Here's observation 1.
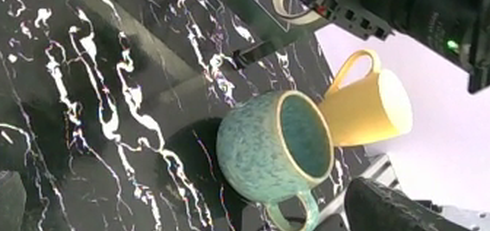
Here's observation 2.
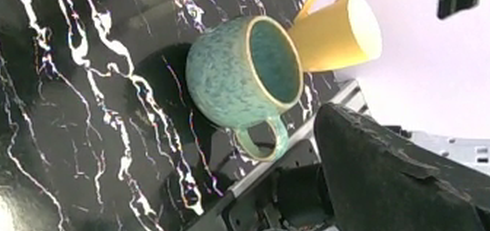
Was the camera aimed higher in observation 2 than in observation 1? no
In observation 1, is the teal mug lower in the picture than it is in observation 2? yes
